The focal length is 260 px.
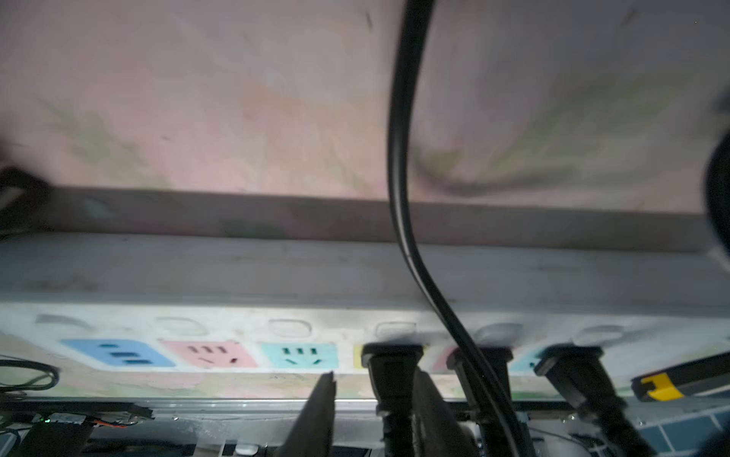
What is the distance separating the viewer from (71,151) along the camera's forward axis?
3.19 inches

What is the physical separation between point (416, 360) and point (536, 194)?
7.9 cm

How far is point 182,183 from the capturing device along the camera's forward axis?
0.298 ft

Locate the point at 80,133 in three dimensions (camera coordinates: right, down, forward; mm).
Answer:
(-86, -28, 77)

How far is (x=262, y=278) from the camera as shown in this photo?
0.092 meters

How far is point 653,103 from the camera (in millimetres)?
72

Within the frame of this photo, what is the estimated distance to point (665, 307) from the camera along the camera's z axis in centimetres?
9.7

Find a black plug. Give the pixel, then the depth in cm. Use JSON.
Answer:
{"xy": [391, 360], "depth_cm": 11.0}

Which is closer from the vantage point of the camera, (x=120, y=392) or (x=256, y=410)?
(x=120, y=392)

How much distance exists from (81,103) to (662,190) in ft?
0.625

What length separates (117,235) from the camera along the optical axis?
99 millimetres

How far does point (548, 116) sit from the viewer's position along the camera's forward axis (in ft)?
0.245

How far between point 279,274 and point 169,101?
5.7 centimetres

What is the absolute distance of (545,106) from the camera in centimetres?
7.3

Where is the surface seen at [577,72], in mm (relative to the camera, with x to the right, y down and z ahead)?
(55, -39, 66)

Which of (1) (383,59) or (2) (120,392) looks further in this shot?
(2) (120,392)

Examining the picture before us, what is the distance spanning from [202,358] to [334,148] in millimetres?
112

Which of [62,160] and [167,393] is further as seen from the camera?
[167,393]
